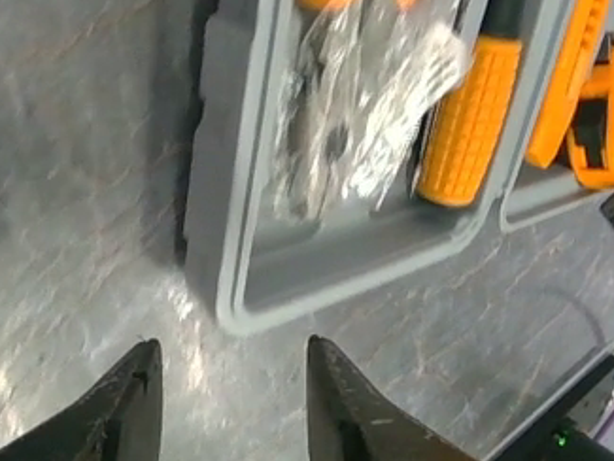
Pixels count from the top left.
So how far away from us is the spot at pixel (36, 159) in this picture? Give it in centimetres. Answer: Around 15.2 centimetres.
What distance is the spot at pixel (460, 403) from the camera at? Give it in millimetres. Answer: Roughly 395 millimetres from the viewpoint.
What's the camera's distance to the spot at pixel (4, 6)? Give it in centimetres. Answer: 13.4 centimetres or so.
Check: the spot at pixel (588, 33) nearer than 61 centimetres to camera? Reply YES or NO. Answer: YES
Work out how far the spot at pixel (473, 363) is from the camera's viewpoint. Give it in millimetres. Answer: About 383 millimetres from the camera.
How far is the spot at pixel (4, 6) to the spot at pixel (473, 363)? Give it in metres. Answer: Around 0.306 metres.
